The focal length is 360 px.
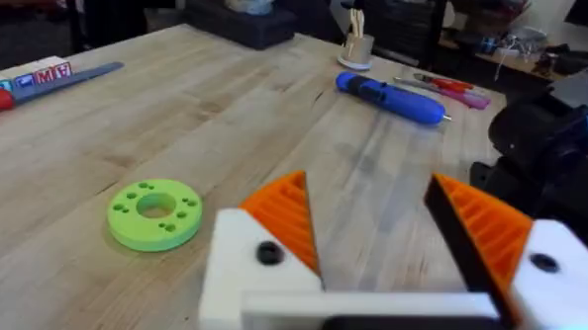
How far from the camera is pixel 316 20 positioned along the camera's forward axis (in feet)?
5.803

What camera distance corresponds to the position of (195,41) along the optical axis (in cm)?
79.8

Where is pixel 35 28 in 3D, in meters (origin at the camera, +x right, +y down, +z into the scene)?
(-2.104, -1.114, 2.859)

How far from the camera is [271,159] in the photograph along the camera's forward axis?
1.593ft

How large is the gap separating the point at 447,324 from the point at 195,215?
29.8 centimetres

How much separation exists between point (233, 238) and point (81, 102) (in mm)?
511

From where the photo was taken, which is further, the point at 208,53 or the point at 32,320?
the point at 208,53

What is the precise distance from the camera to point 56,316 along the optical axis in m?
0.269

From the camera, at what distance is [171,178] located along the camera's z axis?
41.8 centimetres

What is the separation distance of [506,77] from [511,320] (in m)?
1.927

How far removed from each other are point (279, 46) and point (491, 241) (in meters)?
0.813

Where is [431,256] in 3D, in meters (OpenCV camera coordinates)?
(0.147, 0.098, 0.392)

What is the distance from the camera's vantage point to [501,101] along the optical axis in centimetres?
82.3

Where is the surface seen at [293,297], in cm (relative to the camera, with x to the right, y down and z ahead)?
(0.0, 3.3, 9.0)

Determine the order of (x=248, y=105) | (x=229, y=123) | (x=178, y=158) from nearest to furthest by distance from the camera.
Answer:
1. (x=178, y=158)
2. (x=229, y=123)
3. (x=248, y=105)

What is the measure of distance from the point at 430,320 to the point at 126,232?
303 millimetres

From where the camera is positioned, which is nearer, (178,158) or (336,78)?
(178,158)

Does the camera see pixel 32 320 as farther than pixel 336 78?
No

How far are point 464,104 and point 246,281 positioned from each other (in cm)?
78.1

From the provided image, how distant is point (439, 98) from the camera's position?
77.2 centimetres

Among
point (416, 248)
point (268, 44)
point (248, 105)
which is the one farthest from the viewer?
point (268, 44)

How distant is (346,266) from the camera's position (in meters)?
0.360

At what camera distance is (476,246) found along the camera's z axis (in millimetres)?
118
